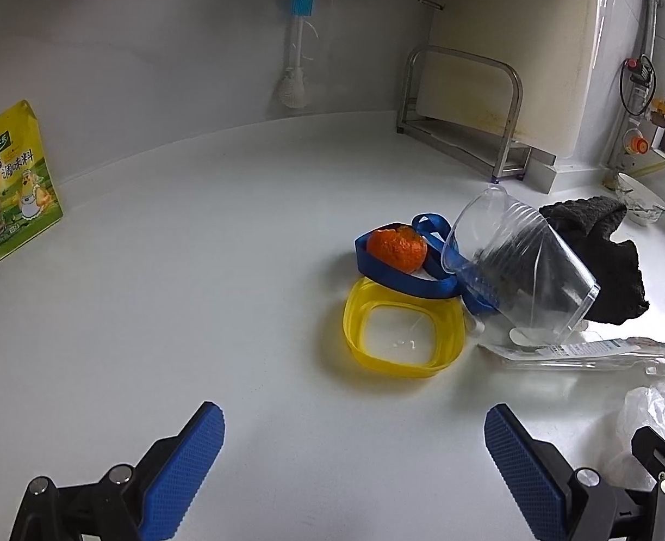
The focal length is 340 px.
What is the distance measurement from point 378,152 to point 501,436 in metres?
0.428

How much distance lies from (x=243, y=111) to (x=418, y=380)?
1.342 feet

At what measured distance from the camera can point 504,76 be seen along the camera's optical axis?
333mm

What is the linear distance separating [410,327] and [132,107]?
0.411m

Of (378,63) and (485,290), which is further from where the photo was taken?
(378,63)

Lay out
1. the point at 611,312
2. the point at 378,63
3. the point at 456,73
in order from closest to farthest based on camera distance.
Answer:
the point at 611,312, the point at 456,73, the point at 378,63

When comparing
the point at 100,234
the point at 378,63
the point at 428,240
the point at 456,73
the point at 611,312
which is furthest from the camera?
the point at 378,63

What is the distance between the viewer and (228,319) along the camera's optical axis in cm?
20.8

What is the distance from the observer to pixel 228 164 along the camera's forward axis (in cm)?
40.7

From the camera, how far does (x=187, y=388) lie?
0.167 meters

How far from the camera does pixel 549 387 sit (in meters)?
0.172

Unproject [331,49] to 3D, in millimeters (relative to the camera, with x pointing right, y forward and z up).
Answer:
(-7, 408, 323)

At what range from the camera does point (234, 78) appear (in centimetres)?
37.8

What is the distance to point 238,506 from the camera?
12.0 cm

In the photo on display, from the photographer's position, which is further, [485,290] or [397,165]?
[397,165]

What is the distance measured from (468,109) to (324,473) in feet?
1.547

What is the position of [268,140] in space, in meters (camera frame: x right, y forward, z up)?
(-0.093, 0.450, 0.189)

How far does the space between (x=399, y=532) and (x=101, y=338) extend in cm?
21.9

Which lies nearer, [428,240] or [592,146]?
[428,240]

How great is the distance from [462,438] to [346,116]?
0.478m

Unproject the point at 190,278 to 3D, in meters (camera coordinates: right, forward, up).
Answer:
(-0.109, 0.238, -0.004)

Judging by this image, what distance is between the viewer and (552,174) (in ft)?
1.300

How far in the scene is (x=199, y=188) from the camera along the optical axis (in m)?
0.357
